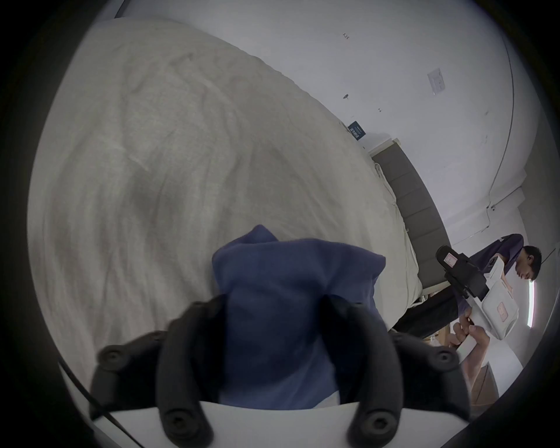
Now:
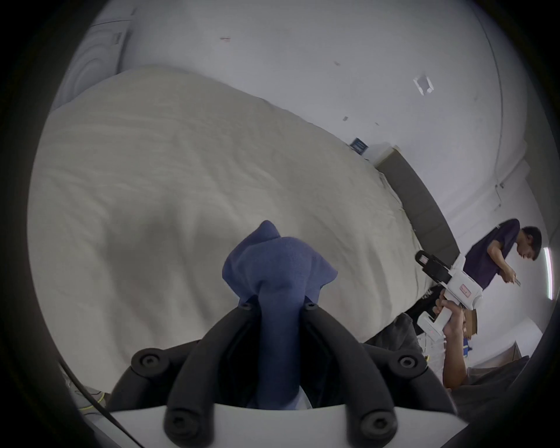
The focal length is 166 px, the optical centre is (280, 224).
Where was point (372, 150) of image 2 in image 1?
[370, 138]
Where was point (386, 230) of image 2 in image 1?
[380, 217]
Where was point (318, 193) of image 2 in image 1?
[291, 128]
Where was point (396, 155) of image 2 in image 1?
[396, 148]
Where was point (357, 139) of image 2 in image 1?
[355, 123]
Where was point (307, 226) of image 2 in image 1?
[252, 149]
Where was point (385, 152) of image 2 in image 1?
[384, 143]
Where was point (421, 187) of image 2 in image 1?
[420, 186]
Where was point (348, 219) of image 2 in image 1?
[332, 177]
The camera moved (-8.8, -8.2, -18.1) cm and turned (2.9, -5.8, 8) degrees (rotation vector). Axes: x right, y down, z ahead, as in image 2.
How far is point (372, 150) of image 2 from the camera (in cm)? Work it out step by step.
In image 1: (370, 138)
Lens distortion: too large to triangulate
Estimated depth ~ 131.5 cm
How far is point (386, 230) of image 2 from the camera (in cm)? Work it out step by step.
In image 1: (380, 217)
Lens distortion: too large to triangulate
Estimated depth ~ 67.7 cm
